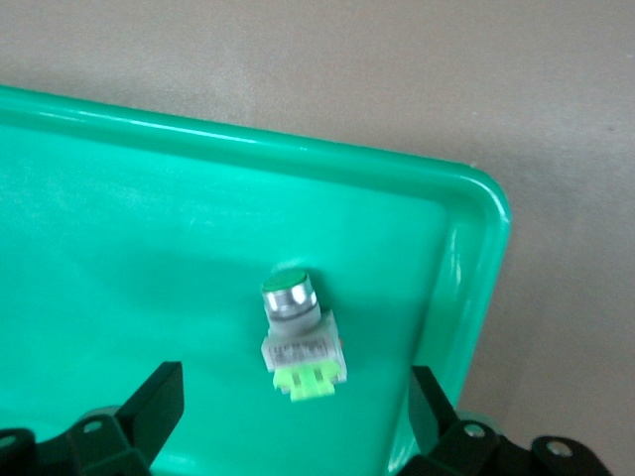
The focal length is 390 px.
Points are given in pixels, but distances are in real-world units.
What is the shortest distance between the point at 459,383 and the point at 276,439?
124mm

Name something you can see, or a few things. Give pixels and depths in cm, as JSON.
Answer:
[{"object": "green button", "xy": [298, 336], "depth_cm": 19.5}, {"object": "green tray", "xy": [148, 219], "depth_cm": 21.2}]

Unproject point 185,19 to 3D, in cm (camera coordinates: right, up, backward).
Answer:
(-6.6, 10.8, -18.5)

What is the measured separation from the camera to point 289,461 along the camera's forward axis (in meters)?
0.250

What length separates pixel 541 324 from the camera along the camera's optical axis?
0.215 metres

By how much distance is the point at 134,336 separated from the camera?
23.3 cm

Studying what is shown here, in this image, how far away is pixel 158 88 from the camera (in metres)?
0.194

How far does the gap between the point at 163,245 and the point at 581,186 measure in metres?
0.224

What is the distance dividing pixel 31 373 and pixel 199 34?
0.765ft

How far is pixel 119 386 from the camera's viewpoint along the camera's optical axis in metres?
0.243

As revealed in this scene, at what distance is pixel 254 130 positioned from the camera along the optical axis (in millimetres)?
170

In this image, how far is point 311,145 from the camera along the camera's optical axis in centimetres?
16.9

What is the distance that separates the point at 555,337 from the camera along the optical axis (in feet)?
0.711

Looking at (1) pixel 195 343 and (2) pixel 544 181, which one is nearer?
(2) pixel 544 181

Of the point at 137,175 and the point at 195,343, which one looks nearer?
the point at 137,175

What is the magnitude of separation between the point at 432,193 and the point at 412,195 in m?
0.011

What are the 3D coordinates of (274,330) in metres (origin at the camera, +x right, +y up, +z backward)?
(-0.024, -0.046, -0.200)

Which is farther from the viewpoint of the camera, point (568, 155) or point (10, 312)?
point (10, 312)
